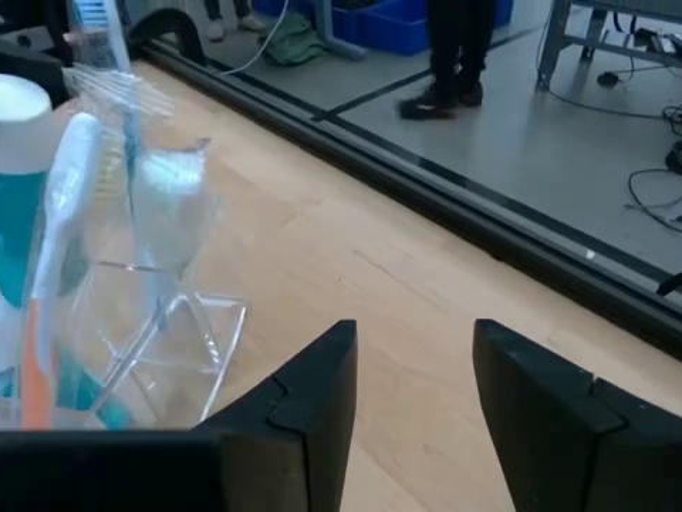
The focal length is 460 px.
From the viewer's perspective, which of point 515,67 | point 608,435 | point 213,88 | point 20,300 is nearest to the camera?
point 608,435

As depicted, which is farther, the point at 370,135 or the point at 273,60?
the point at 273,60

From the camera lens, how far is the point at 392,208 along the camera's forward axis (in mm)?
360

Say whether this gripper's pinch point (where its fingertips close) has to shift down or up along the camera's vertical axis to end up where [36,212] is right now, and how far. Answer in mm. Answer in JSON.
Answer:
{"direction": "up", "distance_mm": 33}

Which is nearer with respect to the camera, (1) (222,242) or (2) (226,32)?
(1) (222,242)

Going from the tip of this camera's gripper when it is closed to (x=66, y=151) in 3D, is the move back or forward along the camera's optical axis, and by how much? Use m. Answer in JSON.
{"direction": "forward", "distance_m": 0.021}

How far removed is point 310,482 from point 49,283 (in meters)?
0.114

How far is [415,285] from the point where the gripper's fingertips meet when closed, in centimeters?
19.2

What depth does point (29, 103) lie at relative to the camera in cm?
13.7

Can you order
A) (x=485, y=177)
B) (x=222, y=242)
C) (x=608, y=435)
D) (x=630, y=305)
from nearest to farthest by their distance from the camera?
(x=608, y=435) → (x=630, y=305) → (x=222, y=242) → (x=485, y=177)

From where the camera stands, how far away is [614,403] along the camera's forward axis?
0.206 ft

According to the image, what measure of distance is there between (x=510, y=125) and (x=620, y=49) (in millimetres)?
806

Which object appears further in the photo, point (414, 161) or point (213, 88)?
point (414, 161)

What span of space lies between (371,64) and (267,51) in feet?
2.110

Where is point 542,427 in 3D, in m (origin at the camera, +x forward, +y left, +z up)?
(0.070, -0.032, -0.027)

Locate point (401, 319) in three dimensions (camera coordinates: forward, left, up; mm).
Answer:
(277, -37, -38)

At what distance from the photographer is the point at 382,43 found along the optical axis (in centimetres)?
292.5

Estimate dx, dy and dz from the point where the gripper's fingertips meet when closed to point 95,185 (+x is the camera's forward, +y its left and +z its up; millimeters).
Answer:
(26, 86, 39)

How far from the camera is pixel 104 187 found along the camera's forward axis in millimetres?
136

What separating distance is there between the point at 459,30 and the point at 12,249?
2305 mm

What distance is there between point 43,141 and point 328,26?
3126mm

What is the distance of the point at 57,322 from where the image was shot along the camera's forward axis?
0.482 ft

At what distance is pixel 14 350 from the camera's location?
167 mm

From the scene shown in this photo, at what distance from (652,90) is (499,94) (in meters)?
0.836

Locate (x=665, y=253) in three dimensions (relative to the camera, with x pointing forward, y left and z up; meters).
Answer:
(1.469, -1.095, 0.008)

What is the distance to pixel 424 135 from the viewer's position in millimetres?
2137

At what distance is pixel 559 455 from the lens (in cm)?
6.5
